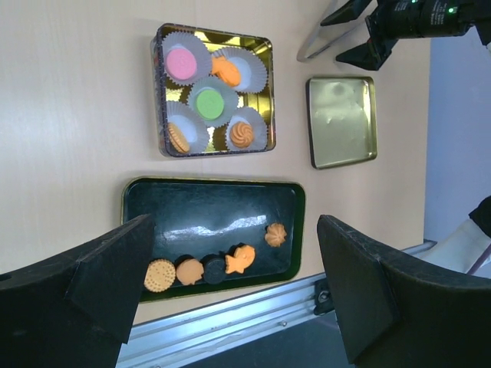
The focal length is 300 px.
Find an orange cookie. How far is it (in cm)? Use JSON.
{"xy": [189, 271], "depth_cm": 45.7}
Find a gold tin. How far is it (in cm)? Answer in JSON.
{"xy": [340, 101], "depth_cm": 59.4}
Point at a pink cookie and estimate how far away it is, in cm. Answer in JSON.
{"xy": [181, 65], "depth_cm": 42.1}
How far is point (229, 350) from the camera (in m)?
0.527
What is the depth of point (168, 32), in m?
0.396
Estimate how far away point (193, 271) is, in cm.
46.0
